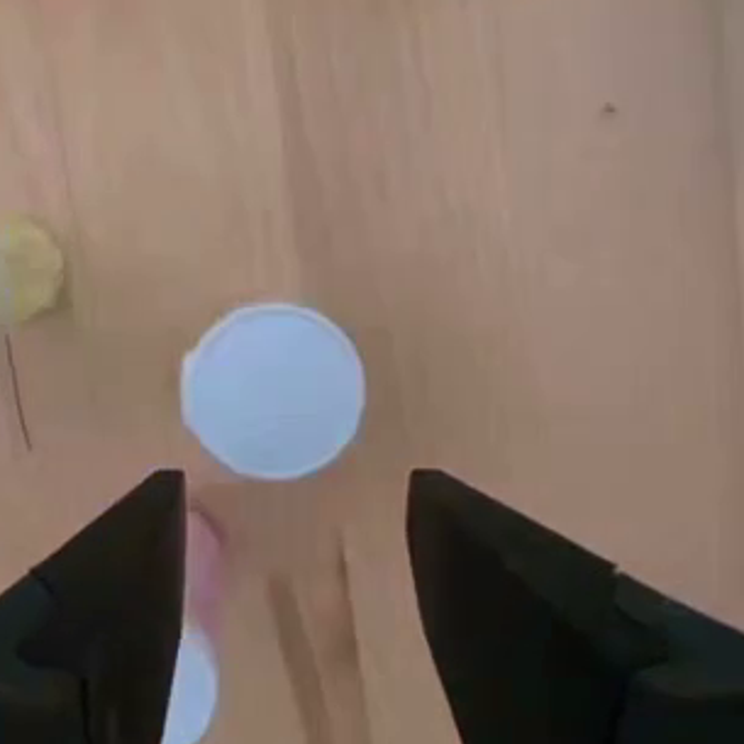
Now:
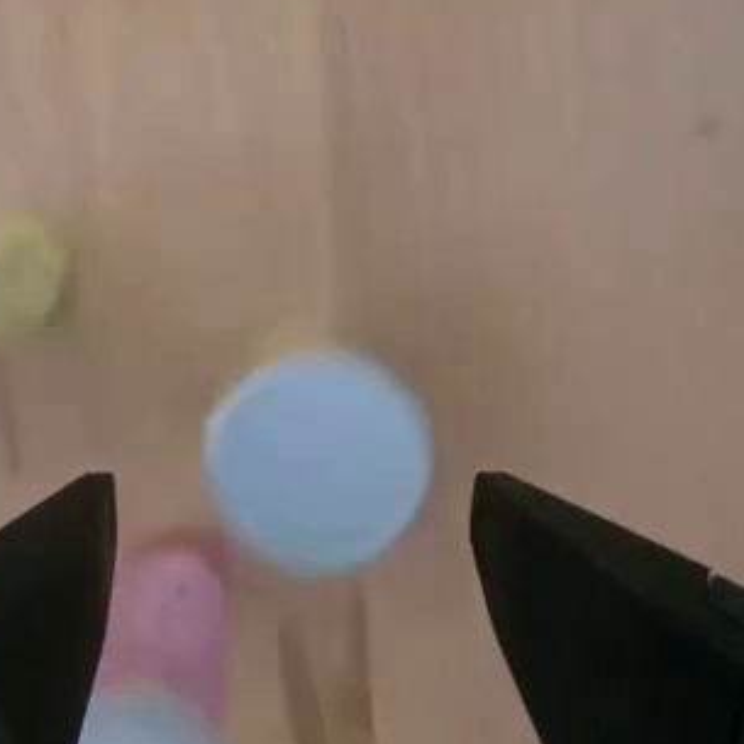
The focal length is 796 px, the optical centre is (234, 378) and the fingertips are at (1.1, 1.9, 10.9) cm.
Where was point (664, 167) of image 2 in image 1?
[577, 151]
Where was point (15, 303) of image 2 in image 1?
[22, 293]
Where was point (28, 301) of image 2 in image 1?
[32, 292]
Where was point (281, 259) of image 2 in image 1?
[249, 251]
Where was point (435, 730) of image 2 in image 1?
[417, 672]
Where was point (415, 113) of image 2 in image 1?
[358, 117]
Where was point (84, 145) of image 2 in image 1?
[73, 160]
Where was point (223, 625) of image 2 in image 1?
[220, 579]
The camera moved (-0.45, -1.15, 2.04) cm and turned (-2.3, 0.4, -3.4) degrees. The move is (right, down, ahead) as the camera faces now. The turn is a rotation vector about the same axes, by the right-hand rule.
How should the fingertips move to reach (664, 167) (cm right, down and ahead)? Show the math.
In image 1: (577, 151)
Lens distortion: small
With the camera's turn undone = (577, 151) rotated by (2.3, -0.4, 3.4) degrees = (588, 138)
Shift in x = 588 - 664 = -76 px
Pixels from centre = 588 - 234 = 354 px
Depth = (focal length * move right - pixels from centre * move ahead) / shift = (796 * (-0.45) - 354 * 2.04) / (-76) = (-358.2 - 722.16) / (-76) = -1080.36 / (-76) = 14.2 cm
Right of the camera = (x - centre x) * depth / focal length = (664 - 234) * 14.2 / 796 = 7.7 cm
Down from the camera = (y - centre y) * depth / focal length = (167 - 378) * 14.2 / 796 = -3.8 cm
Offset = (right, down, depth) - fingertips = (7.7, -3.8, 14.2) - (1.1, 1.9, 10.9) = (6.6, -5.7, 3.3) cm
Between the fingers? no
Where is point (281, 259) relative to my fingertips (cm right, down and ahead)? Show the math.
In image 1: (249, 251)
Lens distortion: small
With the camera's turn undone = (249, 251) rotated by (2.3, -0.4, 3.4) degrees = (252, 219)
Shift in y = 219 - 259 = -40 px
Pixels from centre = 219 - 378 = -159 px
Depth = (focal length * move down - pixels from centre * move ahead) / shift = (796 * (-1.15) - (-159) * 2.04) / (-40) = (-915.4 - (-324.36)) / (-40) = -591.04 / (-40) = 14.8 cm
Right of the camera = (x - centre x) * depth / focal length = (281 - 234) * 14.8 / 796 = 0.9 cm
Down from the camera = (y - centre y) * depth / focal length = (259 - 378) * 14.8 / 796 = -2.2 cm
Offset = (right, down, depth) - fingertips = (0.9, -2.2, 14.8) - (1.1, 1.9, 10.9) = (-0.2, -4.1, 3.9) cm
Between the fingers? no
